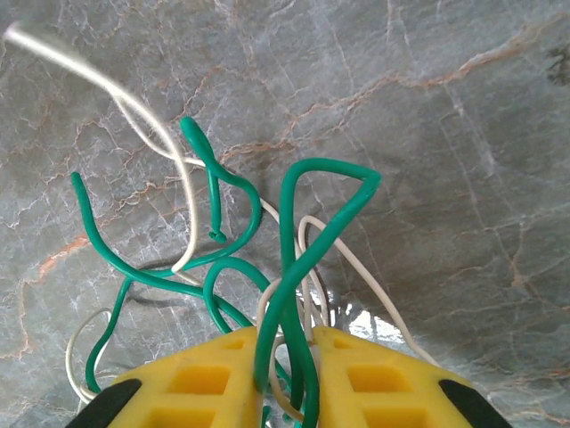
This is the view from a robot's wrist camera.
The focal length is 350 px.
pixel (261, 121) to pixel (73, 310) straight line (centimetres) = 14
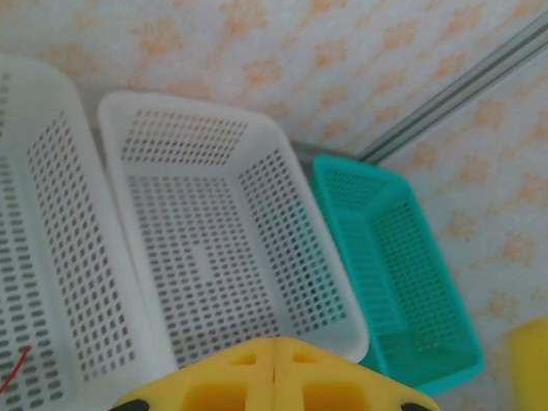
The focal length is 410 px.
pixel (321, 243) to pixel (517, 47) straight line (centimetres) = 42
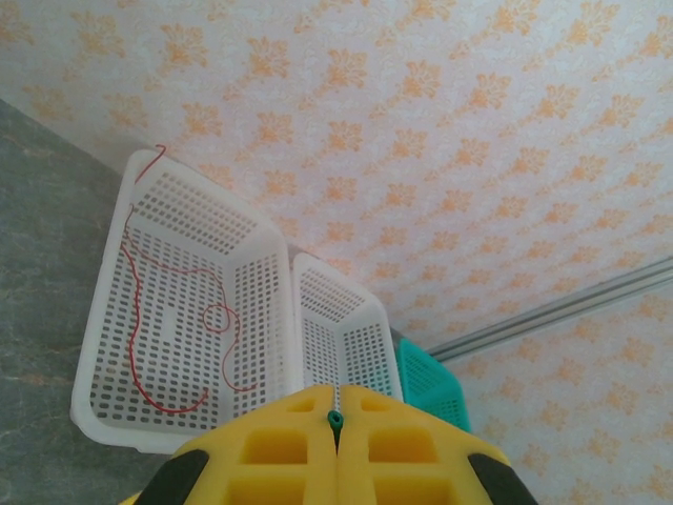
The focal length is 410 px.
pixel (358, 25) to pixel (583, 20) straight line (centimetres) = 26
